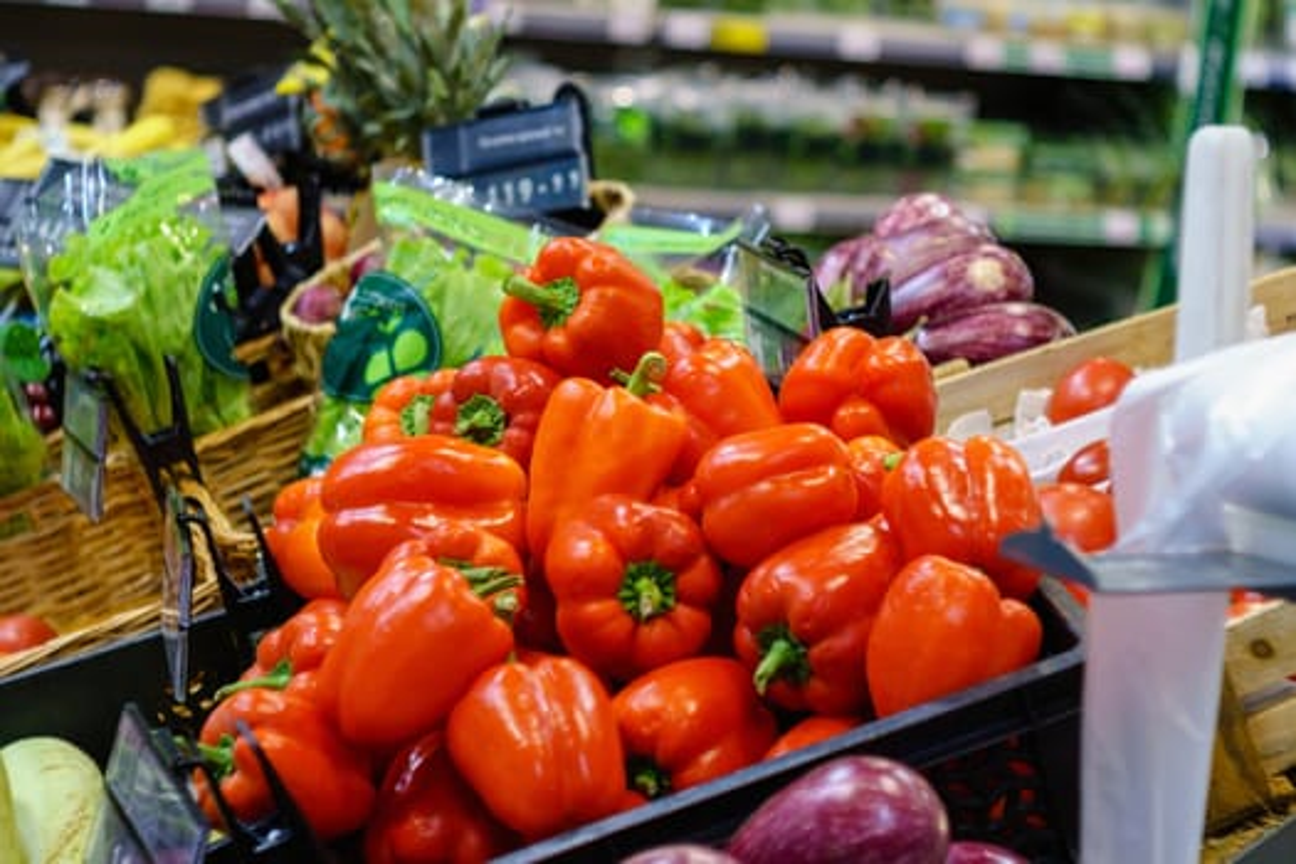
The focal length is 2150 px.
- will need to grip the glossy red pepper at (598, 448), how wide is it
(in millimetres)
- 74 mm
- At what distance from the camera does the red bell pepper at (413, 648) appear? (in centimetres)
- 103.3 cm
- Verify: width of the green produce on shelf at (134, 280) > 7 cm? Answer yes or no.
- yes
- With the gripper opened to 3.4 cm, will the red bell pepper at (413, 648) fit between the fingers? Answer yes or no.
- no
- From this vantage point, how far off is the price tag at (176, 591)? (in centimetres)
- 120.3 cm
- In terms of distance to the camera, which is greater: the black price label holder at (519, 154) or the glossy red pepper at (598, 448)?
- the black price label holder
